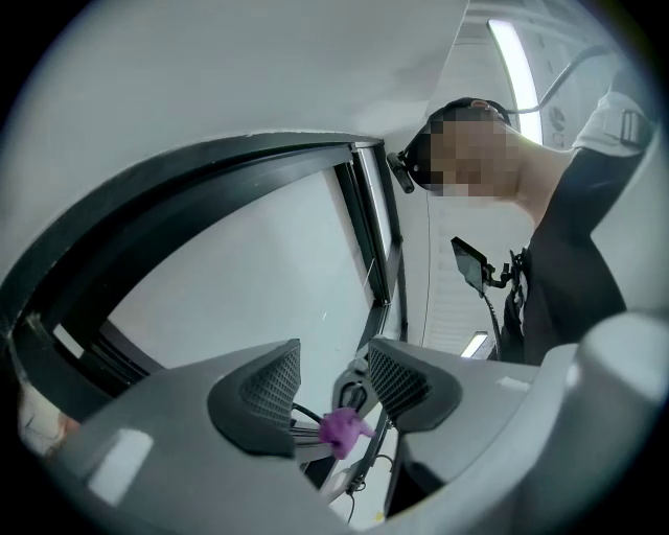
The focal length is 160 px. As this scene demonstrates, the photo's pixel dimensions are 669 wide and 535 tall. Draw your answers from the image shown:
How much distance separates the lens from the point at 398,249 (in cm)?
141.4

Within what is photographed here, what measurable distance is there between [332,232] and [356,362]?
39.7 cm

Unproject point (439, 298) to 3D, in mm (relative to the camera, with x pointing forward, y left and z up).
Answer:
(2140, -1604, -485)

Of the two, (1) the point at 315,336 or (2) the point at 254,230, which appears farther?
(1) the point at 315,336

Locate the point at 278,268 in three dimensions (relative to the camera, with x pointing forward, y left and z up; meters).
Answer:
(0.333, 0.123, -0.003)

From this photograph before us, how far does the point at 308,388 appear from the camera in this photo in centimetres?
41.7

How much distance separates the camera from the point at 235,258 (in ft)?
0.803

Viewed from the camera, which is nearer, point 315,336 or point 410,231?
point 315,336

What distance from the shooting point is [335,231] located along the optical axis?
1.775ft

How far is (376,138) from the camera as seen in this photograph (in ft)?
2.739

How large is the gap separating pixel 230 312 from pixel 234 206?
17.8 cm

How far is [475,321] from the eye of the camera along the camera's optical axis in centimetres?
213.9

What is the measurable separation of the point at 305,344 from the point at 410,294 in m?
2.254

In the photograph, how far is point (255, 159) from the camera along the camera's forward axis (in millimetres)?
190

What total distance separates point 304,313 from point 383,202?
1.149 metres

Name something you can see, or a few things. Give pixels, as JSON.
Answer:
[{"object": "strip light", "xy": [512, 53]}]

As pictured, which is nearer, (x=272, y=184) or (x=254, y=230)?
(x=272, y=184)

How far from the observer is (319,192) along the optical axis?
45.0cm
